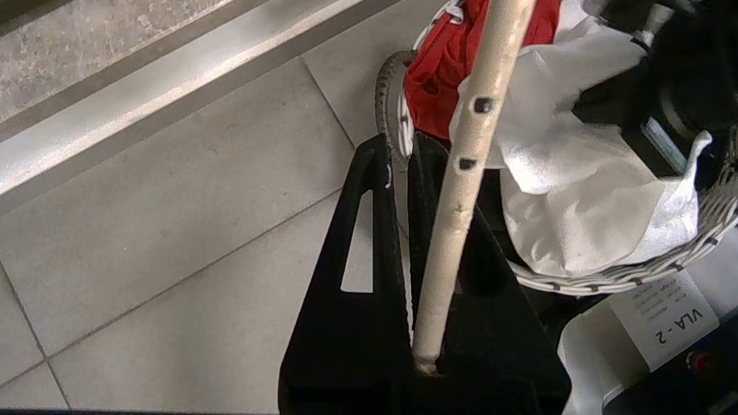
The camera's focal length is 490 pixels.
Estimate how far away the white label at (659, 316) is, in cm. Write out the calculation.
Real size ~ 9.7 cm
Edge pixels: (629, 335), (699, 292)
Size in pixels = sqrt((699 - 629)**2 + (335 - 292)**2) = 82 px
Depth = focal length * real size / size in pixels = 490 * 9.7 / 82 = 58.0 cm
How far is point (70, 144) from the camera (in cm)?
72.7
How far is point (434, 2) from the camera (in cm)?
86.3
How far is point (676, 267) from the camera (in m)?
0.469
